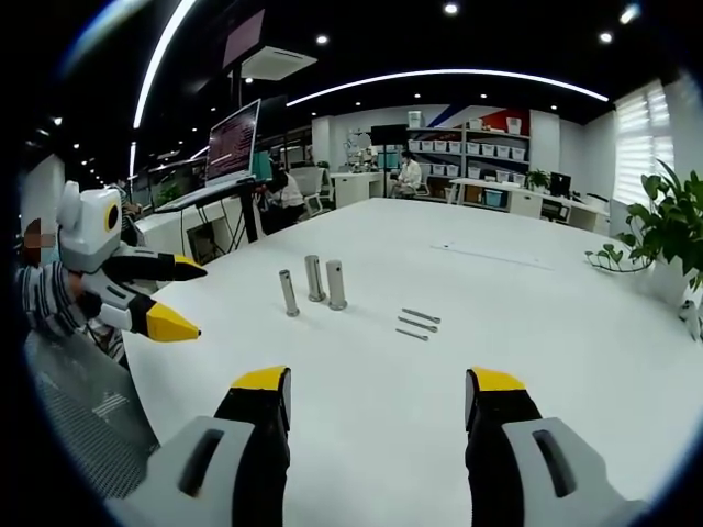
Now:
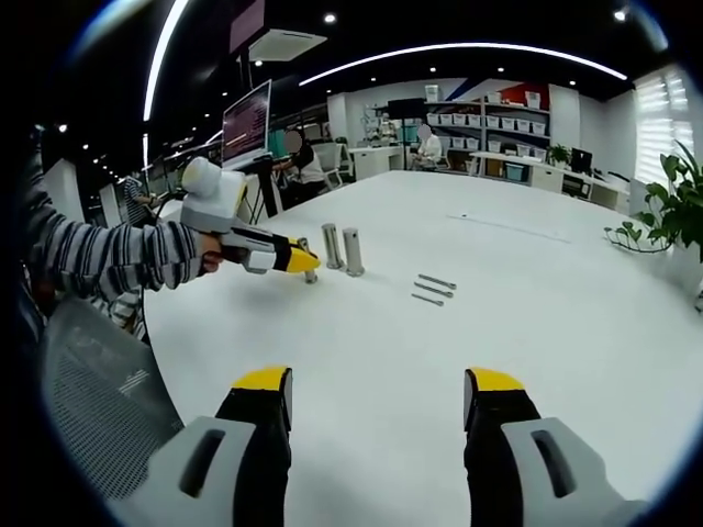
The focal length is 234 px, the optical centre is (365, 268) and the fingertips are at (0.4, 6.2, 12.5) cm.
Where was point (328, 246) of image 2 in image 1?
[311, 278]
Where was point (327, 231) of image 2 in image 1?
[310, 262]
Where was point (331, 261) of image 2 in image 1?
[313, 294]
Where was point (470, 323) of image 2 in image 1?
[456, 355]
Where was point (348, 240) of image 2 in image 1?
[331, 273]
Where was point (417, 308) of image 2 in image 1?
[402, 342]
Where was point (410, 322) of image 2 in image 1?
[395, 357]
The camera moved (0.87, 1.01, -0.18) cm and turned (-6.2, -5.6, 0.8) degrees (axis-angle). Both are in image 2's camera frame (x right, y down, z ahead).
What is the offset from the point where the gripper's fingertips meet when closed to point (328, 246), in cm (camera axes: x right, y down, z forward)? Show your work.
Match in image 1: (311, 278)
Lens distortion: small
With the camera's turn undone = (311, 278) rotated by (6.2, 5.6, -0.8) degrees = (335, 253)
Shift in x = 335 - 328 = 7 px, too small to triangulate
Estimated depth ≈ 32.8 cm
Right of the camera = (x - centre x) × depth / focal length = (328 - 365) × 32.8 / 234 = -5.2 cm
Down from the camera = (y - centre y) × depth / focal length = (246 - 268) × 32.8 / 234 = -3.1 cm
Offset = (right, down, depth) - fingertips = (-5.2, -3.1, 32.8) - (0.4, 6.2, 12.5) = (-5.6, -9.3, 20.3) cm
Between the fingers? no
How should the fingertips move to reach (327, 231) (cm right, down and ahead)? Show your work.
Match in image 1: (310, 262)
Lens distortion: small
With the camera's turn undone = (310, 262) rotated by (6.2, 5.6, -0.8) degrees = (333, 237)
Shift in x = 333 - 327 = 6 px, too small to triangulate
Estimated depth ≈ 31.5 cm
Right of the camera ≈ -5.1 cm
Down from the camera ≈ -5.2 cm
Offset = (right, down, depth) - fingertips = (-5.1, -5.2, 31.5) - (0.4, 6.2, 12.5) = (-5.5, -11.4, 19.0) cm
Between the fingers? no
